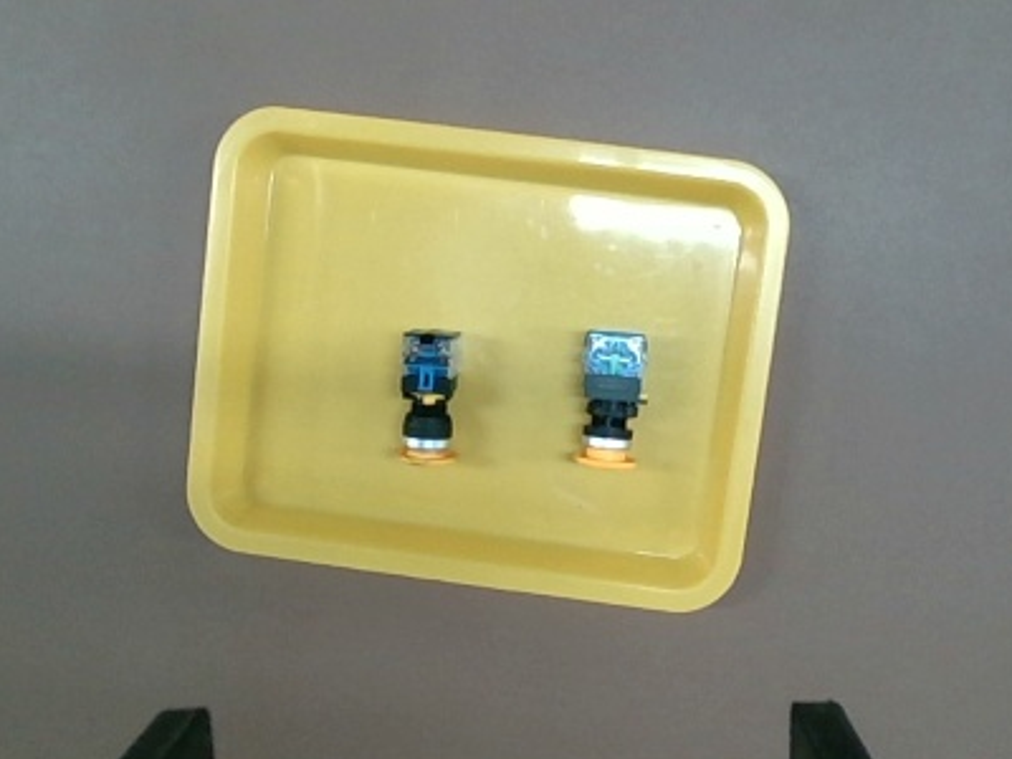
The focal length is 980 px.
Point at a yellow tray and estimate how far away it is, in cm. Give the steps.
Pixel: (363, 228)
Edges: (201, 322), (765, 393)
Size in the image = sqrt((765 - 201)**2 + (393 - 322)**2) = 568 px
Actual size ~ 33.1 cm
Depth = focal length * actual size / size in the image = 980 * 33.1 / 568 = 57.1 cm
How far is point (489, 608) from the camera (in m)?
0.604
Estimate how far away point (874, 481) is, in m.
0.580
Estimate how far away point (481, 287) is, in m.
0.587
